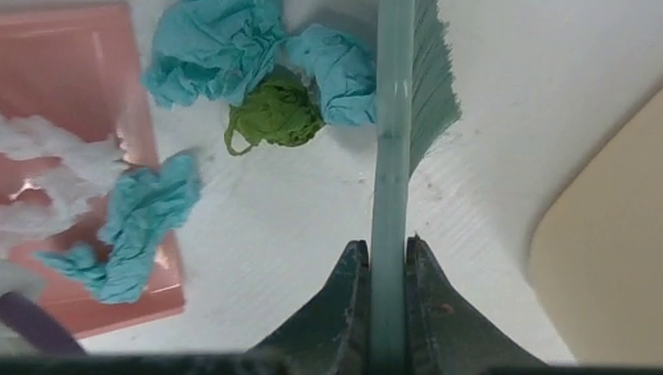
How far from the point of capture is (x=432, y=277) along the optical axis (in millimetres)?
109

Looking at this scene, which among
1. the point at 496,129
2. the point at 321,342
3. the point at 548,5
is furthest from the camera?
the point at 496,129

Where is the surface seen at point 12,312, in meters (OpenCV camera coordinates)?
(-0.078, 0.031, 0.150)

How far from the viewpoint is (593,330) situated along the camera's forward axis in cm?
24.6

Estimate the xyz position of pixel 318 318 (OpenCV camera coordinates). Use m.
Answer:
(-0.002, 0.021, 0.091)

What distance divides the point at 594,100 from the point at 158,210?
22.0 cm

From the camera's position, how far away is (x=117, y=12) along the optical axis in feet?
0.789

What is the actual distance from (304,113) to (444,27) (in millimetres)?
75

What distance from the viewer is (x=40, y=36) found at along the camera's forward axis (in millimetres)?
241

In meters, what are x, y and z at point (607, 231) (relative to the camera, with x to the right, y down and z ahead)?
(0.133, 0.021, 0.261)

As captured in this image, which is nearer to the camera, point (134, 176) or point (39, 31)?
point (39, 31)

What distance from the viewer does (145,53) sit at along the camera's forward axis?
0.815 feet

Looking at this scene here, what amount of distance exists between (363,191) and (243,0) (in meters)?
0.107

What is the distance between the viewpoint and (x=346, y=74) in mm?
246

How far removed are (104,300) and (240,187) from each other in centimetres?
8.8

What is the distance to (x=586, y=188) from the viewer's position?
289 millimetres

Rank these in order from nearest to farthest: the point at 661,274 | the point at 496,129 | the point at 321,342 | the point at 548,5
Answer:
the point at 321,342 → the point at 661,274 → the point at 548,5 → the point at 496,129

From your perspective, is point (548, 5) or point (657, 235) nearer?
point (657, 235)

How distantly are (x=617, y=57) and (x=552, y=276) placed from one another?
11.7 cm

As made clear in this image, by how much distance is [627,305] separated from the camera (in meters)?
0.233

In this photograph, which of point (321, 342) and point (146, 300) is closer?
point (321, 342)

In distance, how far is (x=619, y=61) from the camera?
27.5cm

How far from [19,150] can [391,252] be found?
0.679 ft
